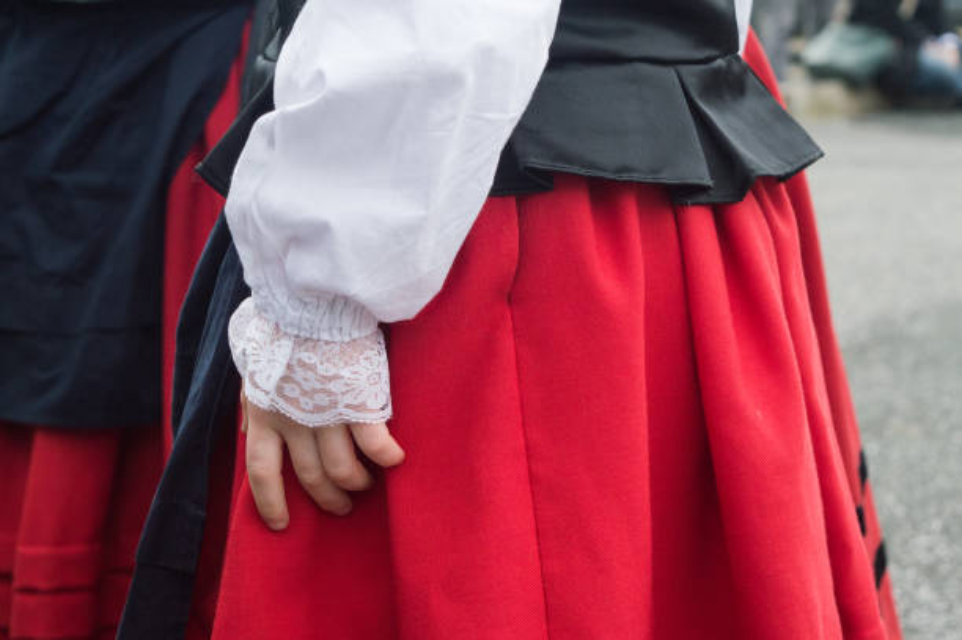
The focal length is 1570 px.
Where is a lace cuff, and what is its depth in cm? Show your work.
Position in the image: (310, 371)
Edges: (230, 342), (390, 400)
Size in pixels = √((390 − 230)² + (400 − 342)²) = 170 px
Actual size ≈ 9.4 cm
Depth = focal length × actual size / size in pixels = 1570 × 9.4 / 170 = 86.8 cm
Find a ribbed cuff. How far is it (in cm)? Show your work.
Position in the image: (316, 315)
Edges: (253, 301), (376, 327)
Size in pixels = √((376 − 253)² + (327 − 301)²) = 126 px
Actual size ≈ 6.8 cm
Depth = focal length × actual size / size in pixels = 1570 × 6.8 / 126 = 84.7 cm
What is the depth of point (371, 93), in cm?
81.6
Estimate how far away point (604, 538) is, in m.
0.876
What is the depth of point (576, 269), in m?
0.882
